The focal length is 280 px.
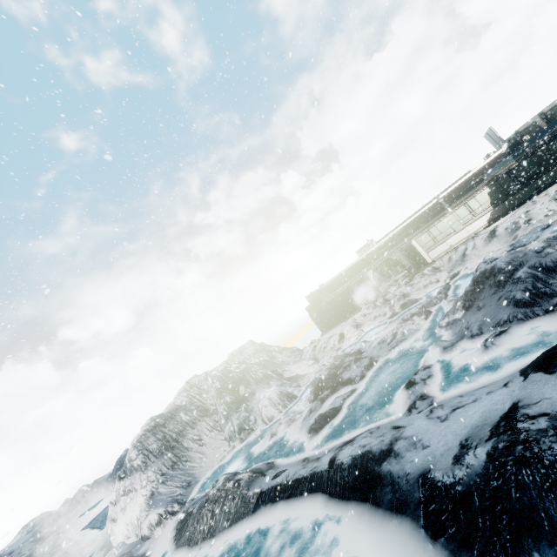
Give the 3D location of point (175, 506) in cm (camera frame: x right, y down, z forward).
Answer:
(-579, 1284, 1565)

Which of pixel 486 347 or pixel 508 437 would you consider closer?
pixel 508 437

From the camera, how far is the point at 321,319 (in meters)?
33.1

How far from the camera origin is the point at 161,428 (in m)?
22.1

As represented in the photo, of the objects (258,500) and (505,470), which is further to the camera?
(258,500)

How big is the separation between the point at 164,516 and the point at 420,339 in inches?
662

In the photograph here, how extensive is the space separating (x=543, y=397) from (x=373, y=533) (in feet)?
15.6

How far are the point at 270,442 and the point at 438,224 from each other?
2293 centimetres

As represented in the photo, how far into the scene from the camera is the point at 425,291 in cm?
2248

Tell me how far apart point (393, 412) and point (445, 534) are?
5.44 meters

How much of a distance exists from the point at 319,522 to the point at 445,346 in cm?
802

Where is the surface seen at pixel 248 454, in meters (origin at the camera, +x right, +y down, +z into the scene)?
(-1.80, 10.58, 16.72)

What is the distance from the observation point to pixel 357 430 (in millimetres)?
10945

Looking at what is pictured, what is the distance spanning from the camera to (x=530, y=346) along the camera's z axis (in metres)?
8.69

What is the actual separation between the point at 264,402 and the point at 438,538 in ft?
53.4

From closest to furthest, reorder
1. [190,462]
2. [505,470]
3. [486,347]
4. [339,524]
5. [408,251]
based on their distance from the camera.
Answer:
1. [505,470]
2. [339,524]
3. [486,347]
4. [190,462]
5. [408,251]

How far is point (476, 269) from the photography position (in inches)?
702

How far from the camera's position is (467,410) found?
7242 millimetres

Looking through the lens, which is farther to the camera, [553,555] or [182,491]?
[182,491]

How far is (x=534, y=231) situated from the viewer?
17188 millimetres

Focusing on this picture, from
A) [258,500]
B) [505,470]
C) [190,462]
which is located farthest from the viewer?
[190,462]

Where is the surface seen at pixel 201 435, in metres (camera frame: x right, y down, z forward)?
(-6.11, 12.46, 22.09)

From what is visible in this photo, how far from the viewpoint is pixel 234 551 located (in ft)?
30.9
